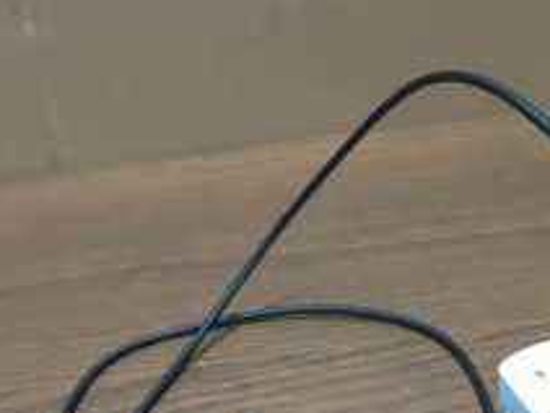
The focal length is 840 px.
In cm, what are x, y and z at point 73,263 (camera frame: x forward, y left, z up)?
(52.2, 12.2, -3.4)

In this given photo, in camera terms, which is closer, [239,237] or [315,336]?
[315,336]

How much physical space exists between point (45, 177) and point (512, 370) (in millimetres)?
419

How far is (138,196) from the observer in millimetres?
590

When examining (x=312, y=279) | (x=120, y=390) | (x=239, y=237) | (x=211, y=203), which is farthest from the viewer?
(x=211, y=203)

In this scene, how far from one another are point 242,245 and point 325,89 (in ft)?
0.543

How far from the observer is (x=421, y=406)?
1.189ft

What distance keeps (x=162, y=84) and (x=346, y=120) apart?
0.139m

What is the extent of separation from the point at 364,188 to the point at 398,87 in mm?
107

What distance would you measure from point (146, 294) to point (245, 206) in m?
0.105

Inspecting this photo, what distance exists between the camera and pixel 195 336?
42.3 cm

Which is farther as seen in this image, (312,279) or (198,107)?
(198,107)

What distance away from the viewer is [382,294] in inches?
17.28

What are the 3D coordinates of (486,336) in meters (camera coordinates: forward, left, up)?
(0.397, -0.101, -0.061)

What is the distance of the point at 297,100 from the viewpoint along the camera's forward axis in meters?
0.623

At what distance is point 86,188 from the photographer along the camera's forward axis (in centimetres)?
61.8

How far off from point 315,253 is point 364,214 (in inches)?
1.96

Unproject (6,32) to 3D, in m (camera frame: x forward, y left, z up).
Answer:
(0.604, 0.190, 0.124)

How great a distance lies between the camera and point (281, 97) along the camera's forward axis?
24.48 inches

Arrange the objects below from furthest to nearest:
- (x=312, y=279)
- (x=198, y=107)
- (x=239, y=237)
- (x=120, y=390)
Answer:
(x=198, y=107)
(x=239, y=237)
(x=312, y=279)
(x=120, y=390)

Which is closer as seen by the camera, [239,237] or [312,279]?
[312,279]

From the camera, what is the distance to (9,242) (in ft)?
1.841

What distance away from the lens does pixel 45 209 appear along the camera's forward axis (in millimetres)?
597
